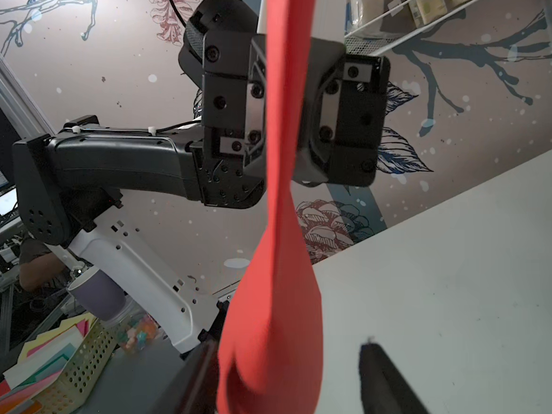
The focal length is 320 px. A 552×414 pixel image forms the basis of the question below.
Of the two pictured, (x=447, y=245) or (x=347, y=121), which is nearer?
(x=347, y=121)

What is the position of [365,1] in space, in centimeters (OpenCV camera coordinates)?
(14.8, -31.5, 49.4)

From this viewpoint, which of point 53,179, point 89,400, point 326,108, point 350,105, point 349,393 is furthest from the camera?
point 89,400

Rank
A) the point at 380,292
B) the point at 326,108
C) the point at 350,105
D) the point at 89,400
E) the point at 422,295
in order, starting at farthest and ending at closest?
the point at 89,400 → the point at 380,292 → the point at 422,295 → the point at 350,105 → the point at 326,108

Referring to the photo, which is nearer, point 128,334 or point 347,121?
point 347,121

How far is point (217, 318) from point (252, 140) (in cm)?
34.4

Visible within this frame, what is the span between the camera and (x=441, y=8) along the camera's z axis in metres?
0.486

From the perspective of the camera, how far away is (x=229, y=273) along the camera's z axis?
81.7 centimetres

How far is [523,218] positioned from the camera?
51.6 cm

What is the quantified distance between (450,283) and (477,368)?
13.4 cm

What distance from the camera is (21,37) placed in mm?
615

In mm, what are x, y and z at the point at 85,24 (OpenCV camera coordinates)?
(-375, -337, 610)

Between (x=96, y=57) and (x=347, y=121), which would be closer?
(x=347, y=121)

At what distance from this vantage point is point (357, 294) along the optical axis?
1.902 ft

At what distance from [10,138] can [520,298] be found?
1.028m

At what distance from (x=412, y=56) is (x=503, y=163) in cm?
31.3

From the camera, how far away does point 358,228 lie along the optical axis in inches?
30.09

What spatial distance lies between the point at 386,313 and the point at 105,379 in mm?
647

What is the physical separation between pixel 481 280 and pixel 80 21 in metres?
0.827

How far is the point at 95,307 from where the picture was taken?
74.1 cm

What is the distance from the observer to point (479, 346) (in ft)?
1.316

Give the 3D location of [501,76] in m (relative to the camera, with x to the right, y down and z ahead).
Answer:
(0.468, -0.252, 0.627)

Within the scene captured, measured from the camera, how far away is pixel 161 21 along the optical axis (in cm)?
61.0
